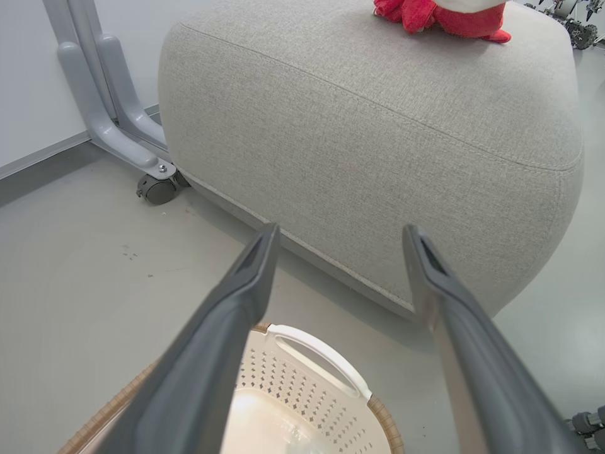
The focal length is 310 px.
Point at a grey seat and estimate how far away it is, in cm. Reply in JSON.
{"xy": [370, 125], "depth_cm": 30.3}
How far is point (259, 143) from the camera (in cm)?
36.5
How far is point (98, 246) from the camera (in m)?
0.500
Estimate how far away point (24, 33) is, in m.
0.433
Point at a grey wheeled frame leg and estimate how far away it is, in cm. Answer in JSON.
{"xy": [89, 96], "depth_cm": 54.2}
